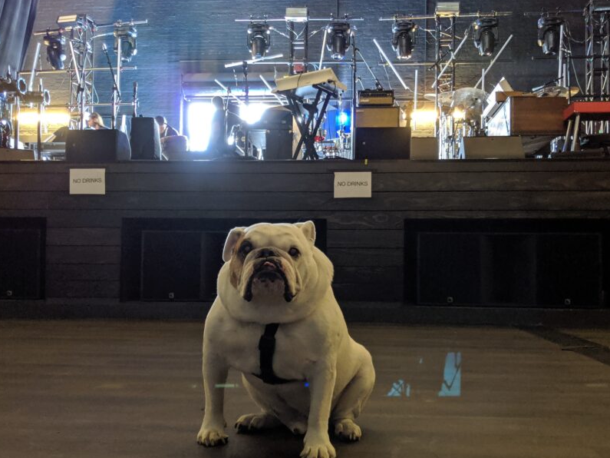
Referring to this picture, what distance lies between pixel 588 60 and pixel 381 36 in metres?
2.68

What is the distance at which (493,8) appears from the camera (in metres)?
7.55

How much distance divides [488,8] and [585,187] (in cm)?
559

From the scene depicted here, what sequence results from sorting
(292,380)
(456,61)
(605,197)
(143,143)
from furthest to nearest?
(456,61) > (143,143) > (605,197) > (292,380)

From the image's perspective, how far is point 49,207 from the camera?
3097mm

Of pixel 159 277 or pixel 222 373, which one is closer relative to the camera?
pixel 222 373

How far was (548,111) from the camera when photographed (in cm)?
393

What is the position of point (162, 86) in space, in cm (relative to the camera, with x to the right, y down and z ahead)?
(-207, -206, 788)

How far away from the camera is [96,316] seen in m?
3.03

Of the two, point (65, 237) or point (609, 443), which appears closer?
point (609, 443)

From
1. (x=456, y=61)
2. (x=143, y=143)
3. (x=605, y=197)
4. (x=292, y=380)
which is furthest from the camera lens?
(x=456, y=61)

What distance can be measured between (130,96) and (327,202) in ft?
18.9

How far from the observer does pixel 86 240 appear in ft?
10.1

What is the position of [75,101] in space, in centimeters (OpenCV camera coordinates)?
(-307, -170, 727)

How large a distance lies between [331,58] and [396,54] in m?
0.92

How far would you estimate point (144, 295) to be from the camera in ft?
10.2

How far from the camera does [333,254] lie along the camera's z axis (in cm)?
297

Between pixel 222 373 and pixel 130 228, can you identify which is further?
pixel 130 228

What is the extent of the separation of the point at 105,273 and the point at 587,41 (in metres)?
6.02

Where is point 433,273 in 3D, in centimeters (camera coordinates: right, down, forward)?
(72, 25, 301)

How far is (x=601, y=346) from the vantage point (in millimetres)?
2275

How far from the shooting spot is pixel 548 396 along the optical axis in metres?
1.47

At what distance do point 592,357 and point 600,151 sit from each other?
1524mm
